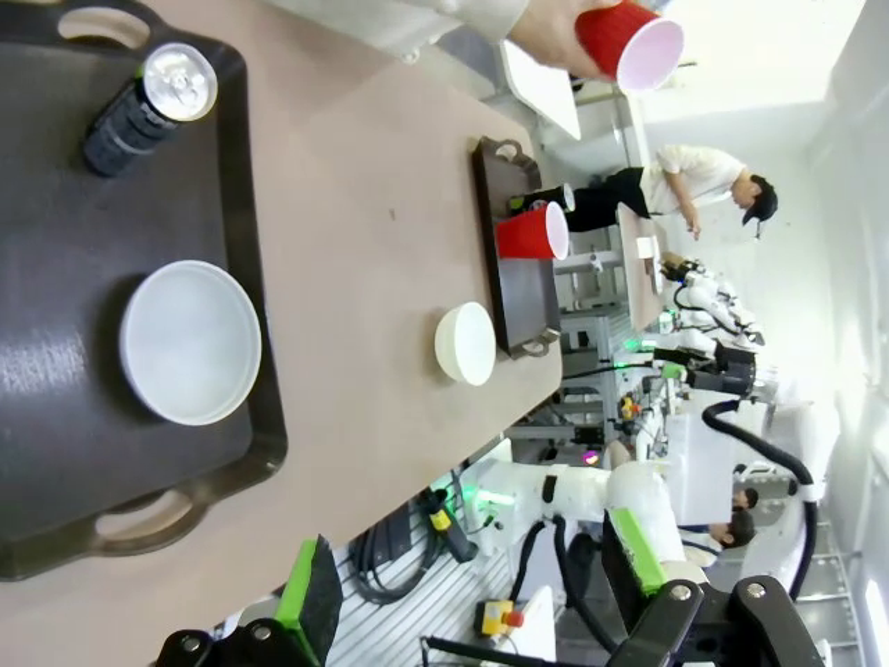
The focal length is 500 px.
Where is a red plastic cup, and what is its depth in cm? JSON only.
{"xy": [535, 235], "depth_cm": 80.2}
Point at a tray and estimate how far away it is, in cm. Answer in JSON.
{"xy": [88, 455], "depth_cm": 29.0}
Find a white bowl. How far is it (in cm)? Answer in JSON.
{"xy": [189, 330], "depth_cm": 36.1}
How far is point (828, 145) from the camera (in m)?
3.710
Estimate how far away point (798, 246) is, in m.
4.275
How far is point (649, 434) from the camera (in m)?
2.689
